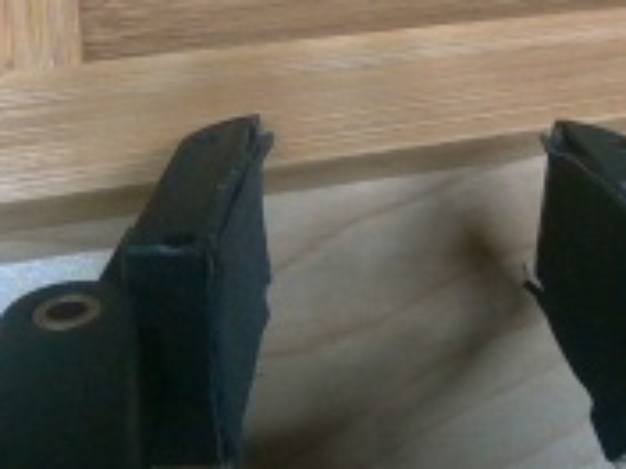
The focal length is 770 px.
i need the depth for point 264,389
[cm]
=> Depth: 10 centimetres.
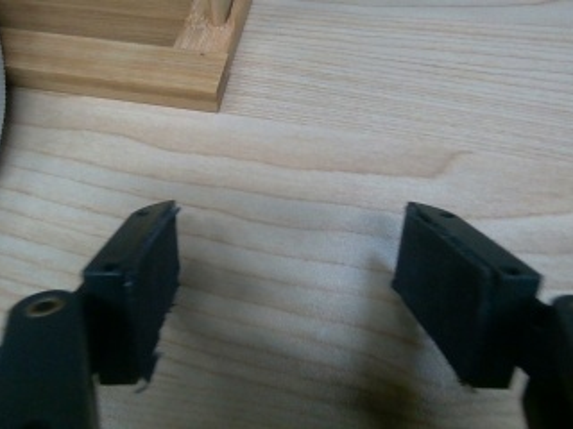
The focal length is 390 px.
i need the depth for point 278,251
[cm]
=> Depth: 11 centimetres.
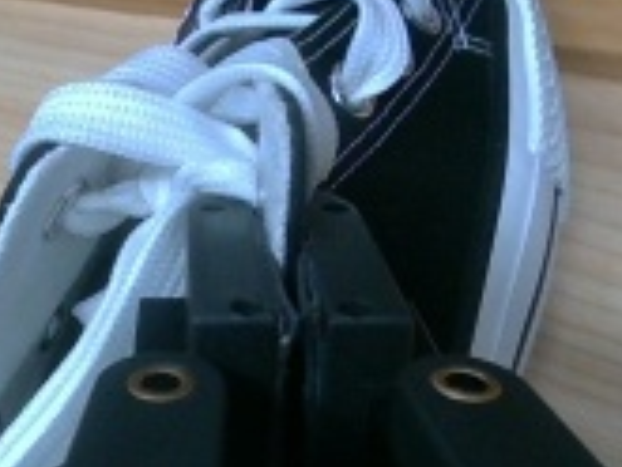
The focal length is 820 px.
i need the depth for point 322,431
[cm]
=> Depth: 8 centimetres.
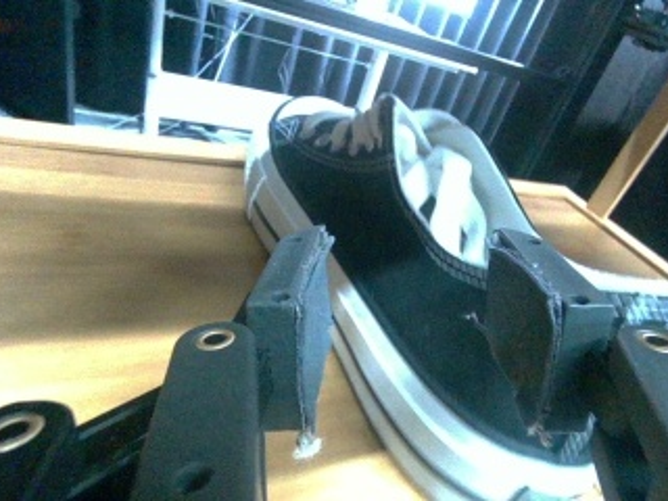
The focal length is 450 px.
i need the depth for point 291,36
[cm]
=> Depth: 186 centimetres.
